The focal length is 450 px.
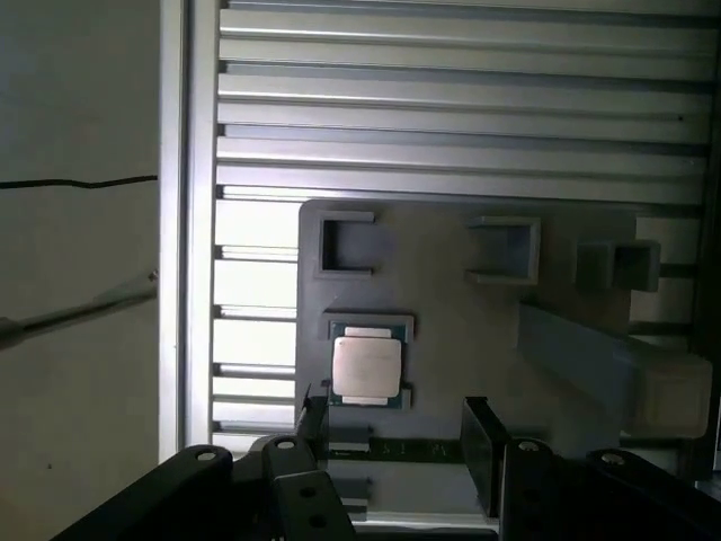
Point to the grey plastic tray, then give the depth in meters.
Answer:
[451,327], 0.290 meters

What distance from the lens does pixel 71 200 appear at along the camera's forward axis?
1.12m

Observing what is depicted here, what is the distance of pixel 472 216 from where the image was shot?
0.932ft

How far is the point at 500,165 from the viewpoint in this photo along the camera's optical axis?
0.29m

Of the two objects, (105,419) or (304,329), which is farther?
(105,419)

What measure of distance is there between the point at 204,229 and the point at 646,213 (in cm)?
29.0

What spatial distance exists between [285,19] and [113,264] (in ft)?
3.41

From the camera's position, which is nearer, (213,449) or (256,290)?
(213,449)

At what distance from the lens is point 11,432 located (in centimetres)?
117.1

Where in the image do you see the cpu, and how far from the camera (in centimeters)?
(366, 367), 27.6 centimeters

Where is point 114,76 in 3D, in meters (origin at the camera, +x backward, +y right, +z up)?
(-1.100, -0.617, 0.499)

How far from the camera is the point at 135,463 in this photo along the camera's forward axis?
1.17 meters

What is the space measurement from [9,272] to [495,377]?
1306 millimetres

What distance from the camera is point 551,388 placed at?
0.962 feet

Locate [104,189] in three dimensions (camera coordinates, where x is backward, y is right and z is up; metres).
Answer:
(-1.119, -0.652, 0.218)

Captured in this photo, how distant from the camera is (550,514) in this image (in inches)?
3.36

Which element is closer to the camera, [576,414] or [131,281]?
[576,414]

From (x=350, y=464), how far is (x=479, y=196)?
0.20 metres

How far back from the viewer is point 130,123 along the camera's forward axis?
1108 mm
